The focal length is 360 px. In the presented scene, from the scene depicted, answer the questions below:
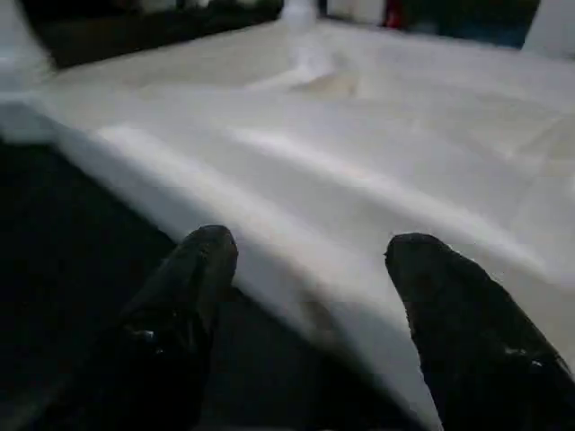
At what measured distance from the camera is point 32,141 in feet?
0.90

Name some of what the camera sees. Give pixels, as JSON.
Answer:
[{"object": "tabletop", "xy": [296, 188]}]

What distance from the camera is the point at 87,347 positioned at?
0.463 ft
